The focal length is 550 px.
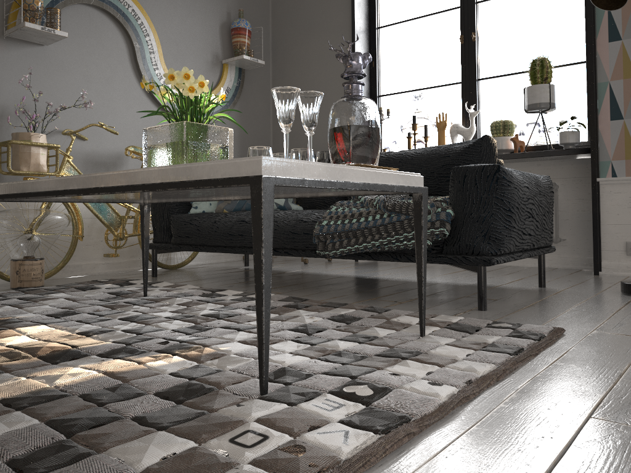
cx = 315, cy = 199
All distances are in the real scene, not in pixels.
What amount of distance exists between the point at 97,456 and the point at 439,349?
36.3 inches

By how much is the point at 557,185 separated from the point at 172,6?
316 cm

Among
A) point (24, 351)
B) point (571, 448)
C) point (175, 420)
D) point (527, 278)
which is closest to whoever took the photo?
point (571, 448)

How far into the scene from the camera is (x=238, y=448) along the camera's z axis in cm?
84

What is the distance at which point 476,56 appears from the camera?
410 cm

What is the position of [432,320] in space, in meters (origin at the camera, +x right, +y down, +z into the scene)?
(0.40, 0.42, 1.87)

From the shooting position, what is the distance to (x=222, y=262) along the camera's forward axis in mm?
4496

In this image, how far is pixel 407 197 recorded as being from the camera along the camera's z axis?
260 centimetres

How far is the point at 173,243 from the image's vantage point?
3.33m

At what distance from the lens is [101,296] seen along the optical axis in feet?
8.27

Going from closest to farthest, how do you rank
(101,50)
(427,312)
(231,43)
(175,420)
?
(175,420) < (427,312) < (101,50) < (231,43)

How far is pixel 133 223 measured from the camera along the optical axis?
3736mm

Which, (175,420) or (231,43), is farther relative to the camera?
(231,43)

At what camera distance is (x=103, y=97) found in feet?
12.4

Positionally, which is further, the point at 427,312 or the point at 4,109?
the point at 4,109

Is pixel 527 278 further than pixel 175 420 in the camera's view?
Yes

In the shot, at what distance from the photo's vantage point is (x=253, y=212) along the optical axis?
1.11m

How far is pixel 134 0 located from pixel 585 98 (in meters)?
33.0

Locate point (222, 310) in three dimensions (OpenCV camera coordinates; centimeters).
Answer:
(-38, 45, 222)

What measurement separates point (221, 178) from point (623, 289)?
218 cm

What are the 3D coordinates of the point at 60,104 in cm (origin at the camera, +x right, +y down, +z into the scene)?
(-166, -62, 354)

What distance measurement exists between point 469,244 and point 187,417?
1482 mm

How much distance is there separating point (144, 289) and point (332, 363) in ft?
4.73
